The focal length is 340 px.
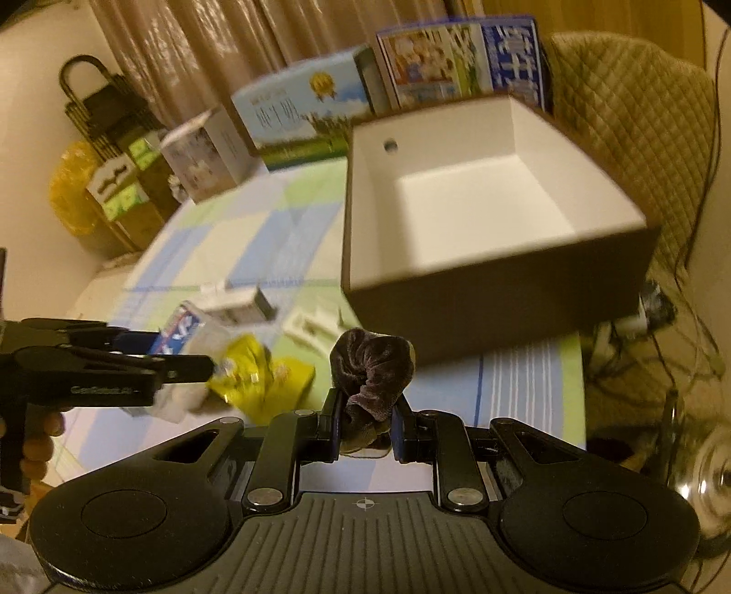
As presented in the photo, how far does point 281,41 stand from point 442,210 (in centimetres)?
132.9

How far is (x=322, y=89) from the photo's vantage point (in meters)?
0.503

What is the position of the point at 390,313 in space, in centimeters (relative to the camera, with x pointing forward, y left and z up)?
(23.7, -1.8, 0.2)

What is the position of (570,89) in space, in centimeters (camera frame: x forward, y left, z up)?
(42.3, -36.4, 40.0)

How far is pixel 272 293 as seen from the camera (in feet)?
1.413

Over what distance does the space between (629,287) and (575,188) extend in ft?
0.469

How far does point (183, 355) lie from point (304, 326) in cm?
15.2

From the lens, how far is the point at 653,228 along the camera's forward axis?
0.171m

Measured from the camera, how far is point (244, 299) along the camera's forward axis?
380 mm

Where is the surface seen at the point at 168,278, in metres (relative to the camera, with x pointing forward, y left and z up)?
(0.553, 0.360, 0.068)

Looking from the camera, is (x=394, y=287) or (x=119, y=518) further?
(x=394, y=287)

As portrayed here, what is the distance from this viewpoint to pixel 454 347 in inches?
10.75

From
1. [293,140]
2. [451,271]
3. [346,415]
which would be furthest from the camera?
[293,140]

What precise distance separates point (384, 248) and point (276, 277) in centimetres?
15.1

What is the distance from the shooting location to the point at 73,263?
1.315 m

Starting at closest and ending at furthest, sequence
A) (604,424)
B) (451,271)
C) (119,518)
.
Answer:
(119,518) < (451,271) < (604,424)

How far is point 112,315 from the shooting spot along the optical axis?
55.7 centimetres

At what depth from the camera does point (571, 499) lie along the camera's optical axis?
50 millimetres

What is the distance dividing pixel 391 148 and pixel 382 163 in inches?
1.14

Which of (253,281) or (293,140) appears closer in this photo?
(253,281)

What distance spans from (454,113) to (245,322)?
1.321ft

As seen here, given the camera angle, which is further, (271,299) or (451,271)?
(271,299)

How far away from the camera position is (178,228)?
0.679 metres
